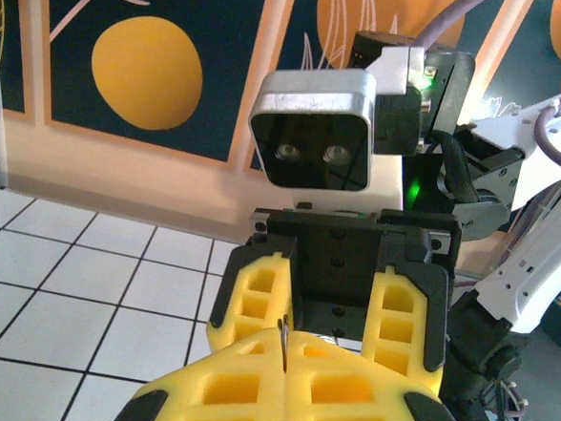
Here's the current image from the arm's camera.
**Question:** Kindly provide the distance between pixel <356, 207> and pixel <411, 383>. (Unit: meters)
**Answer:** about 0.124 metres

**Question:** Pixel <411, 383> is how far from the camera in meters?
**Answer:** about 0.067 metres

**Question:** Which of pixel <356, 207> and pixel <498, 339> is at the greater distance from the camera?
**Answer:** pixel <498, 339>

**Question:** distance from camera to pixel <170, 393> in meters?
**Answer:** about 0.063 metres

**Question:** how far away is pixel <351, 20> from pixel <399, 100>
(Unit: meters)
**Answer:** about 0.527 metres

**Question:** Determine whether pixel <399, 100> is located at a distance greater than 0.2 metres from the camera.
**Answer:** no

